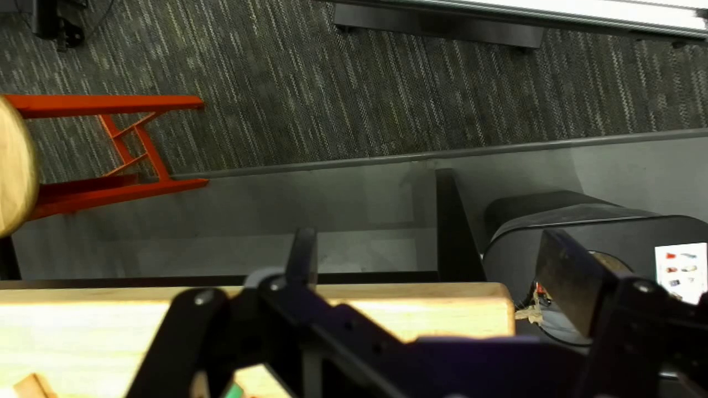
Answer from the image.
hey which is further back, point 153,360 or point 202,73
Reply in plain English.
Probably point 202,73.
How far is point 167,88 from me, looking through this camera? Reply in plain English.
It's 4.6 feet away.
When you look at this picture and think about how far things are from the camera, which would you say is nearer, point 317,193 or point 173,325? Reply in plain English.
Point 173,325 is nearer.
